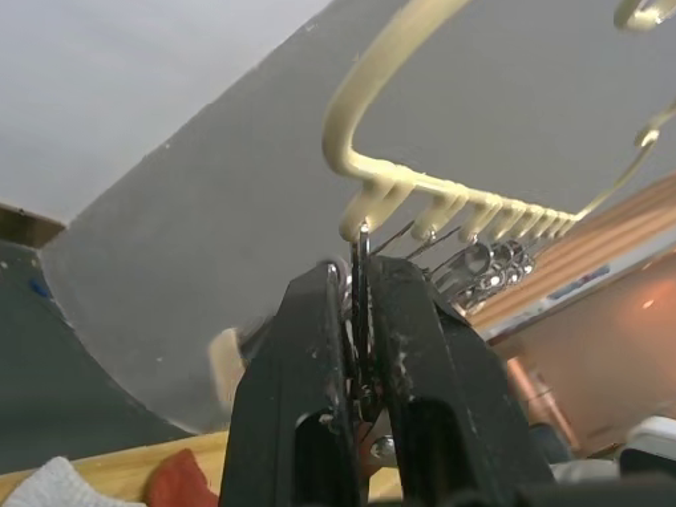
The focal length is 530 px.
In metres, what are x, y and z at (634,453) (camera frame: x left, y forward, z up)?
(-0.100, 0.179, -0.067)

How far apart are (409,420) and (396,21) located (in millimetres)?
56

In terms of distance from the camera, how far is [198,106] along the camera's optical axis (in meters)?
1.077

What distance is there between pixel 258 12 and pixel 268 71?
0.102m

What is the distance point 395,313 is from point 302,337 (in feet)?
0.045

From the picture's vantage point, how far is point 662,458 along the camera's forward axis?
17.1 centimetres

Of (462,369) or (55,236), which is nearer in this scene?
(462,369)

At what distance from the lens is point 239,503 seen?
0.209 feet

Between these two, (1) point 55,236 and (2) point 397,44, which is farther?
(1) point 55,236

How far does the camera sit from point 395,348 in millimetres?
70

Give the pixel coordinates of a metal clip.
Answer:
(359, 317)

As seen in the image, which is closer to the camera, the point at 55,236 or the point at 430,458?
the point at 430,458

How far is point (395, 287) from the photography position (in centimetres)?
8.2

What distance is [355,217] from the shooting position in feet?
0.331

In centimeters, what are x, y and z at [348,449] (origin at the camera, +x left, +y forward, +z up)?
(-0.1, 6.6, -2.5)

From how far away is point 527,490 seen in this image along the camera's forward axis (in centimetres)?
5.5

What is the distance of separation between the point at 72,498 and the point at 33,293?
3.425ft

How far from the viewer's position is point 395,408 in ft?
0.219
